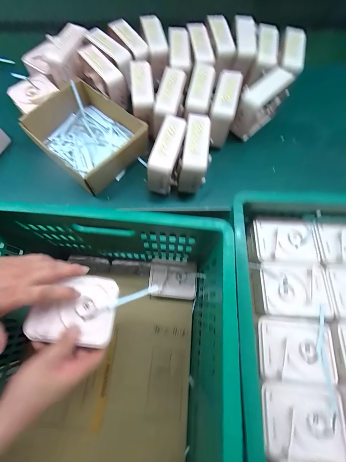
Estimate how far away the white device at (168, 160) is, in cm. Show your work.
Opposite edges: (175, 116), (154, 192)
Real size ~ 16.1 cm
Size in the image = sqrt((175 - 154)**2 + (192 - 116)**2) = 79 px
Focal length ~ 210 px
Distance from the camera = focal length * real size / size in the image = 210 * 16.1 / 79 = 42.8 cm
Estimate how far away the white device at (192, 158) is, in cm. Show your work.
Opposite edges: (200, 114), (190, 193)
Real size ~ 16.3 cm
Size in the image = sqrt((200 - 190)**2 + (193 - 114)**2) = 80 px
Distance from the camera = focal length * real size / size in the image = 210 * 16.3 / 80 = 42.8 cm
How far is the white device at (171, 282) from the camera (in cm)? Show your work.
Opposite edges: (148, 279), (196, 279)
Real size ~ 12.8 cm
Size in the image = 196 - 148 = 48 px
Distance from the camera = focal length * real size / size in the image = 210 * 12.8 / 48 = 56.0 cm
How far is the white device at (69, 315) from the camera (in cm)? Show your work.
Opposite edges: (24, 319), (115, 319)
Real size ~ 14.0 cm
Size in the image = 115 - 24 = 91 px
Distance from the camera = focal length * real size / size in the image = 210 * 14.0 / 91 = 32.3 cm
